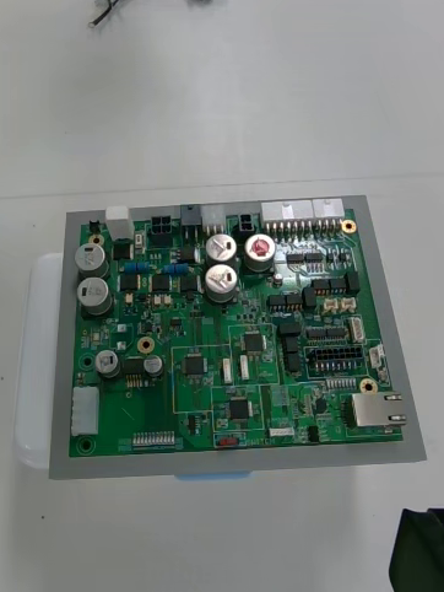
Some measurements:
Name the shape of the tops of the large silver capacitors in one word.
Round
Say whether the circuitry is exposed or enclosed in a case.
The circuitry is exposed, with no case over it.
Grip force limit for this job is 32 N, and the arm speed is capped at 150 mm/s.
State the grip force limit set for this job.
32 N
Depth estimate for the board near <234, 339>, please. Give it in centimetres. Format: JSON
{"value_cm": 27.0}
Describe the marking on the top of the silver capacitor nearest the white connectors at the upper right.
A red mark
